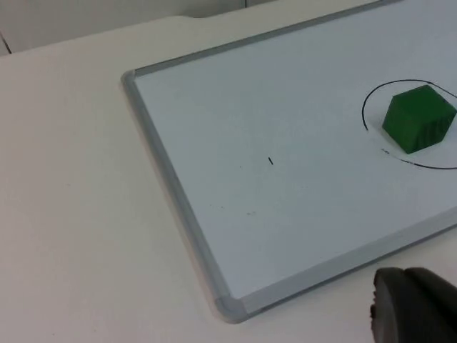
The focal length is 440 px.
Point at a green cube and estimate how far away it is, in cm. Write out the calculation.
Position in the image: (418, 118)
Edges: (395, 95), (441, 141)
Span in pixels = √((441 - 395)² + (141 - 95)²) = 65 px
Real span ≈ 7.6 cm
Depth = focal length · real span / span in pixels = 440 · 7.6 / 65 = 51.4 cm
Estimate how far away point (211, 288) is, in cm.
40.4
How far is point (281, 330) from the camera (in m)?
0.379
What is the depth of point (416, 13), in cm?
69.0
